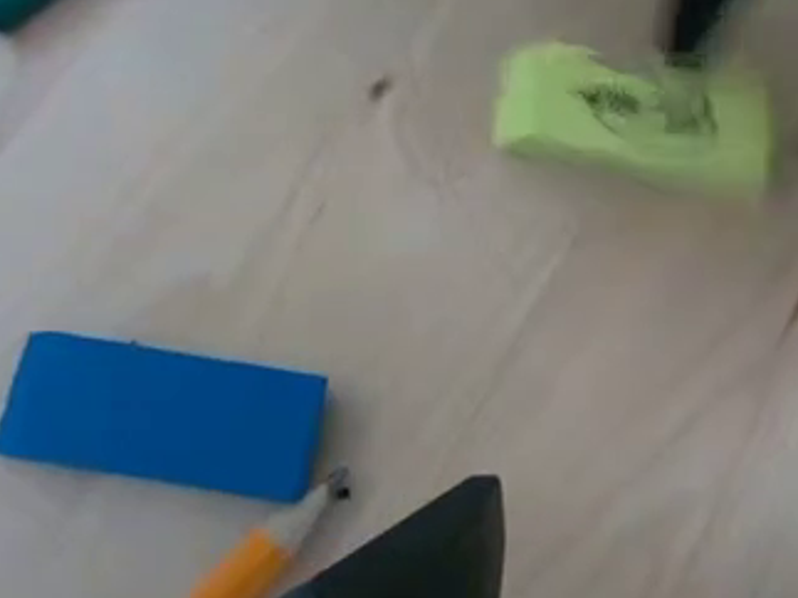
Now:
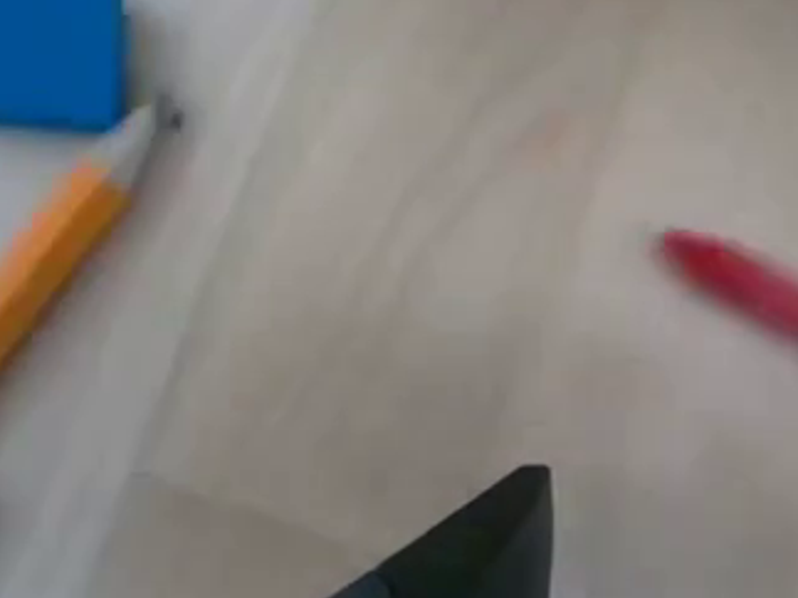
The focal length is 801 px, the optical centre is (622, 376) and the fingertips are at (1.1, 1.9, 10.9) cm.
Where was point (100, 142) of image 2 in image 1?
[275, 518]
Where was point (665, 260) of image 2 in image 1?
out of view
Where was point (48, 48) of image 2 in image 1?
[258, 428]
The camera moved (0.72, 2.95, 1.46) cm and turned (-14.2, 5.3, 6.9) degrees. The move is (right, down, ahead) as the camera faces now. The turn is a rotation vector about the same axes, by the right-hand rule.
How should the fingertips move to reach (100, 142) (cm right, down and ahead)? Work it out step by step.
In image 1: (275, 518)
Lens distortion: small
With the camera's turn undone = (275, 518) rotated by (14.2, -5.3, -6.9) degrees = (199, 366)
Shift in y = 366 - 142 = 224 px
Pixels from centre = 366 - 376 = -10 px
Depth = (focal length * move down - pixels from centre * move ahead) / shift = (801 * 2.95 - (-10) * 1.46) / 224 = (2362.95 - (-14.6)) / 224 = 2377.55 / 224 = 10.6 cm
Right of the camera = (x - centre x) * depth / focal length = (100 - 622) * 10.6 / 801 = -6.9 cm
Down from the camera = (y - centre y) * depth / focal length = (142 - 376) * 10.6 / 801 = -3.1 cm
Offset = (right, down, depth) - fingertips = (-6.9, -3.1, 10.6) - (1.1, 1.9, 10.9) = (-8.0, -5.0, -0.3) cm
Would the fingertips close on that exact spot? no
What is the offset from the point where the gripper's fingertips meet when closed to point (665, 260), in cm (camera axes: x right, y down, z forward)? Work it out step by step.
In image 1: out of view, so can't triangulate
Estimated depth: about 12.6 cm
Right of the camera = (x - centre x) * depth / focal length = (665 - 622) * 12.6 / 801 = 0.7 cm
Down from the camera = (y - centre y) * depth / focal length = (260 - 376) * 12.6 / 801 = -1.8 cm
Offset = (right, down, depth) - fingertips = (0.7, -1.8, 12.6) - (1.1, 1.9, 10.9) = (-0.4, -3.7, 1.7) cm
Would the fingertips close on that exact spot? no
